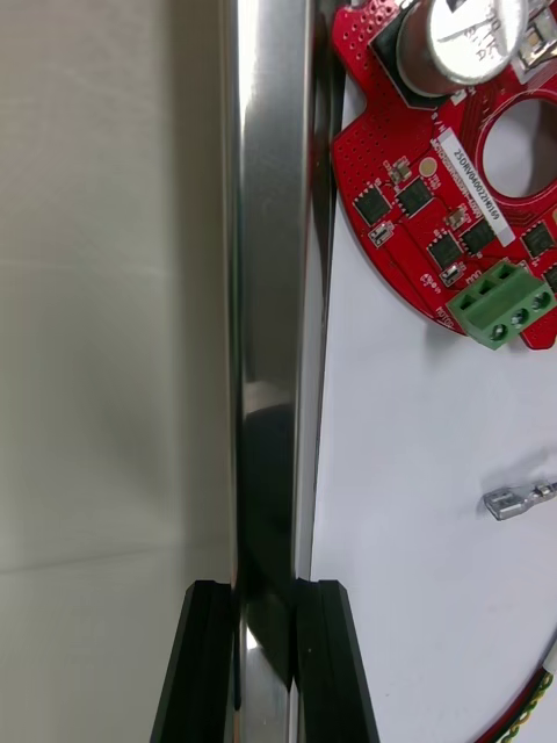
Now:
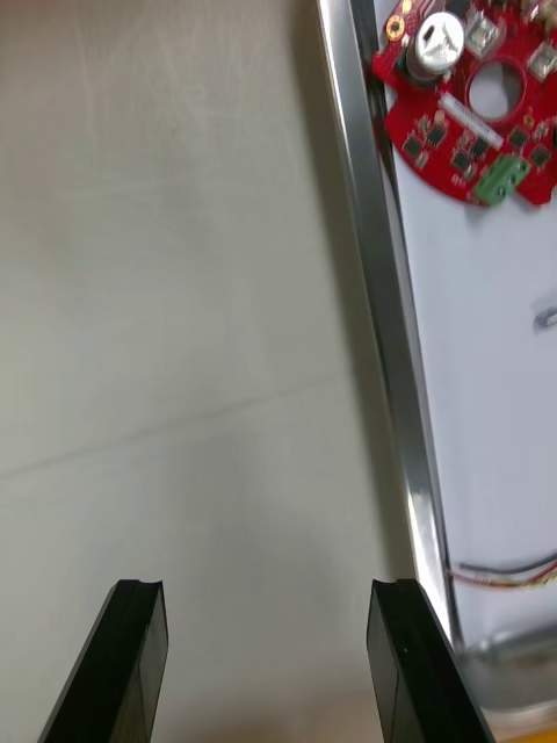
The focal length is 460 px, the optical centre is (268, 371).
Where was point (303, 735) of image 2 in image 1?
out of view
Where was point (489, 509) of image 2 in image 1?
out of view
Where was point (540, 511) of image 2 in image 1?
out of view
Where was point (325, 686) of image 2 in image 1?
out of view
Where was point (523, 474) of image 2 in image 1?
out of view
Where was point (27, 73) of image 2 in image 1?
out of view
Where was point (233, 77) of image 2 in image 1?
out of view
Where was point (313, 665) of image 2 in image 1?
out of view
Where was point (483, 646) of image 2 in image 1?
out of view
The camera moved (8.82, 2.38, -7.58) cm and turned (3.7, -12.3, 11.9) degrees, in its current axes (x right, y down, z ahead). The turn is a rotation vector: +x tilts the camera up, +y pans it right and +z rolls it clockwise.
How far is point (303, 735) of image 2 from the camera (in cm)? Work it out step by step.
In image 1: out of view, so can't triangulate
Depth by eye ≈ 23.8 cm
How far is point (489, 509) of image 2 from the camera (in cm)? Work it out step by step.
In image 1: out of view, so can't triangulate
Depth by eye ≈ 21.6 cm
